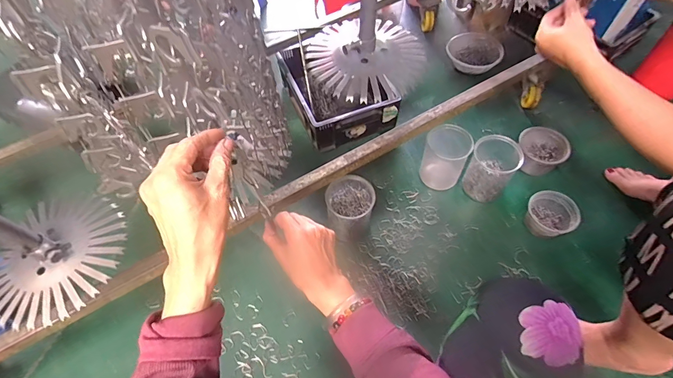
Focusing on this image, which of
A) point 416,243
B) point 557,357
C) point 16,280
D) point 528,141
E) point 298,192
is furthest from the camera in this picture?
point 528,141

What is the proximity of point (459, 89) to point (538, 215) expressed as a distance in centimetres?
51.4

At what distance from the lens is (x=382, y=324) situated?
1.290ft

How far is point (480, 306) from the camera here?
0.377m

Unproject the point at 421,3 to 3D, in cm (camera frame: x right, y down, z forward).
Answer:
(28.3, -62.2, 120.7)

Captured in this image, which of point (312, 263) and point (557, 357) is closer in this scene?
point (557, 357)

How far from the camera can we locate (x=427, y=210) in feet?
2.890

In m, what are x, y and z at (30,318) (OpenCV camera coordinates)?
(-0.412, 0.175, 0.472)

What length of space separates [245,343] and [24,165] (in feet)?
2.795

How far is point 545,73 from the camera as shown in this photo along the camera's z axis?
966 millimetres

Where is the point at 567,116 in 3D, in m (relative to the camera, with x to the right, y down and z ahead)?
(0.648, -0.204, 1.015)

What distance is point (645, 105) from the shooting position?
497 mm

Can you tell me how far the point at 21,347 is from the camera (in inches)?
23.41

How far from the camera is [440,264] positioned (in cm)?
80.0

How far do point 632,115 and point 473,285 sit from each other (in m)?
0.420

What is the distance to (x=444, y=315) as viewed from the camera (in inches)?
28.85

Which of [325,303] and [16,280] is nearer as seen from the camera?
[325,303]

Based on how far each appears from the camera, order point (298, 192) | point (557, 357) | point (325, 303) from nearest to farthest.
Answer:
point (557, 357)
point (325, 303)
point (298, 192)

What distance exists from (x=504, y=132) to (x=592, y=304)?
48.4 cm

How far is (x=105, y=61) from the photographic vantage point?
11.90 inches

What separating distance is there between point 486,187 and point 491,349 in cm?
57.3

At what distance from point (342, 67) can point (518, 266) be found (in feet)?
1.895

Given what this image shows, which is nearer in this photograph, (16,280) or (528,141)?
(16,280)
